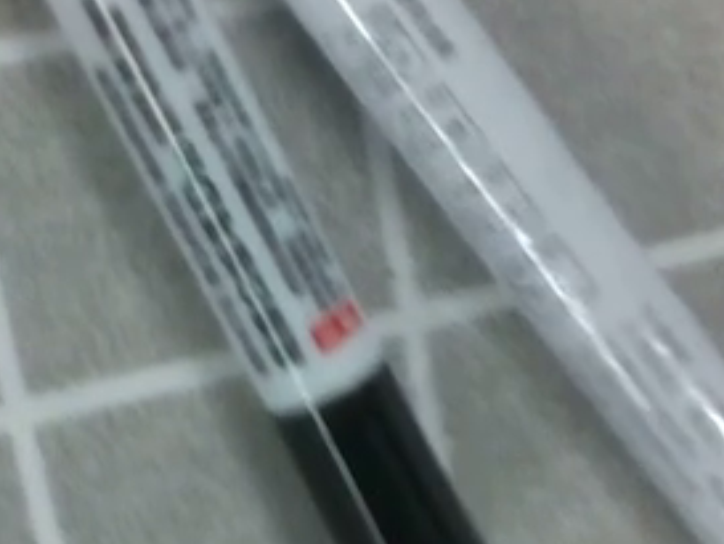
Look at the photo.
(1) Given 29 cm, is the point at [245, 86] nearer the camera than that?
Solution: yes
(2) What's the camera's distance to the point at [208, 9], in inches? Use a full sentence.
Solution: The range from the camera to the point at [208, 9] is 7.2 in.
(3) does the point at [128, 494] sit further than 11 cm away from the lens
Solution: yes
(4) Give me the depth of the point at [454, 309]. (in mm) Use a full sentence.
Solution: The point at [454, 309] appears at a camera distance of 193 mm.
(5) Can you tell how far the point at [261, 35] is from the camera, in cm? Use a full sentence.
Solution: In camera coordinates, the point at [261, 35] has a depth of 18.5 cm.
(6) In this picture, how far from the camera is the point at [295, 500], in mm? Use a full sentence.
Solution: Seen from the camera, the point at [295, 500] lies at a depth of 189 mm.
